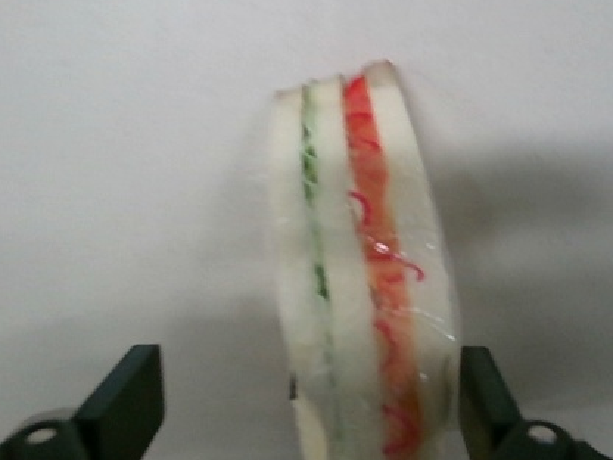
> Is the sandwich at column 361, row 301 found on the right side of the jaws from the camera's view? True or false?
True.
> How far does the sandwich at column 361, row 301 lie from the point of view of this shot? A rough figure will do.
I'd say 6 inches.
